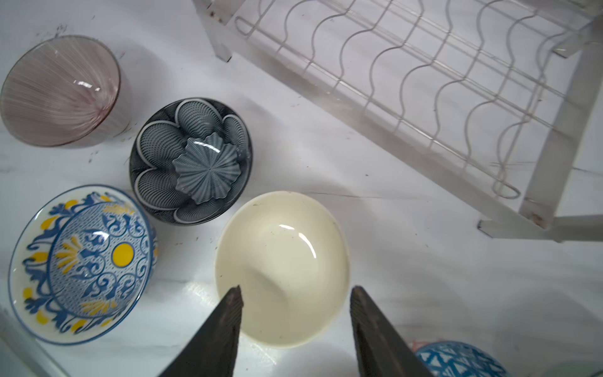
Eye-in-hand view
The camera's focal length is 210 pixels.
If the photo were mistakenly rotated 180 degrees and then flipped top-to-bottom, which side of centre would the dish rack at column 465, row 84 be on, right or left?
Answer: left
Which way, left or right, should you tell someone standing behind the camera and facing the same way to turn so the mauve ribbed bowl at column 66, row 89 is straight ahead?
Answer: left
